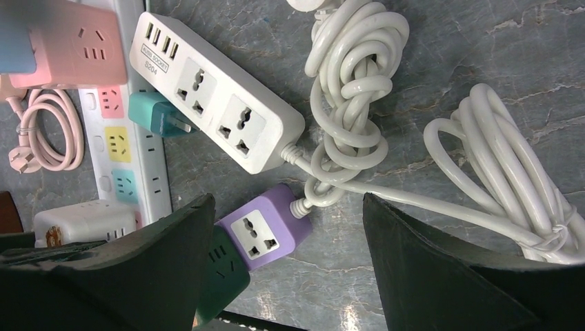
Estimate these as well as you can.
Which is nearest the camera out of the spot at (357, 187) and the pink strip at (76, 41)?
spot at (357, 187)
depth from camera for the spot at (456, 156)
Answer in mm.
186
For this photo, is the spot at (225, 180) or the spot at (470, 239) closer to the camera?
spot at (470, 239)
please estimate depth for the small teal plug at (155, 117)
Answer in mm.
238
